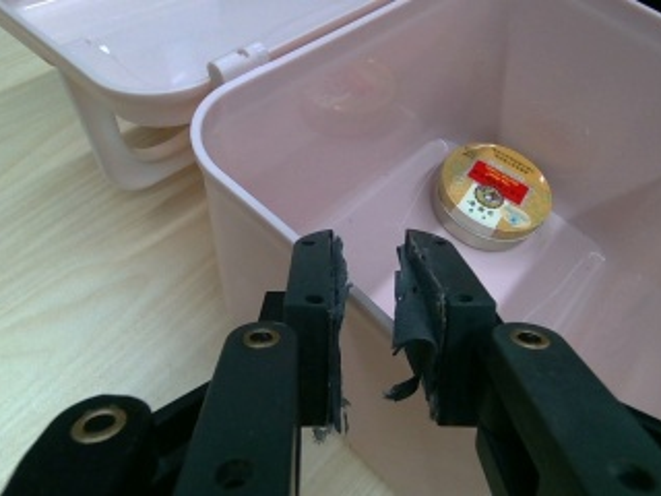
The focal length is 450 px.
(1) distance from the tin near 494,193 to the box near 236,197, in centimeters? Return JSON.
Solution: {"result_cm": 20.6}
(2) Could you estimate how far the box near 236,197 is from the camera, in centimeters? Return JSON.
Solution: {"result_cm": 10.3}
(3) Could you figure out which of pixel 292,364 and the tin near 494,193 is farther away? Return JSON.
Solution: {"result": "tin near 494,193"}
